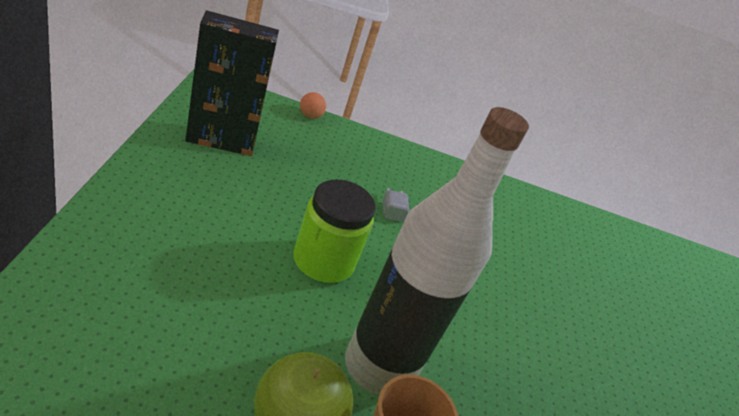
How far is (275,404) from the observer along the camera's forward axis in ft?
1.549

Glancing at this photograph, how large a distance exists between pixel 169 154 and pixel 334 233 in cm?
27.2

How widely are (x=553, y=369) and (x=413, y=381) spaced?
0.240 meters

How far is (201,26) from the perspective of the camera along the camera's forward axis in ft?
2.233

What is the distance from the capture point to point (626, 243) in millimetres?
912

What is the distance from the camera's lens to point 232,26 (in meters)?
0.693

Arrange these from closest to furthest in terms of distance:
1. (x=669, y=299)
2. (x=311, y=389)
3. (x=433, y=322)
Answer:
1. (x=311, y=389)
2. (x=433, y=322)
3. (x=669, y=299)

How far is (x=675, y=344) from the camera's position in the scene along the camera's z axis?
2.519 feet

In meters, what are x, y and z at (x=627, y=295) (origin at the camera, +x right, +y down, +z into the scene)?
(0.350, 0.119, 0.815)

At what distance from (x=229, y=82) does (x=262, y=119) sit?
0.484 ft

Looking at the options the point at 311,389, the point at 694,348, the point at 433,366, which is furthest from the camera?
the point at 694,348

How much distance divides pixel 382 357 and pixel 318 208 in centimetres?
16.5

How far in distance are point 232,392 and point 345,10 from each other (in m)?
1.492

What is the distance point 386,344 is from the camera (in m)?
0.536

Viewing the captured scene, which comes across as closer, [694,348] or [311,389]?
[311,389]

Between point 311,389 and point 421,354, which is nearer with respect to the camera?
point 311,389

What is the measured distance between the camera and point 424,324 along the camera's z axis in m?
0.511

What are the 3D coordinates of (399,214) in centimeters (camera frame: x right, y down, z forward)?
(3.9, 0.8, 77.8)

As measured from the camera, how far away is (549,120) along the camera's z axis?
106.43 inches

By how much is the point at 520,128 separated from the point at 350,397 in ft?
0.847

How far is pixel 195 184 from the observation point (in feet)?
2.385

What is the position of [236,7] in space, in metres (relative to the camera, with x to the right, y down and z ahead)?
(-0.582, -0.874, 2.621)
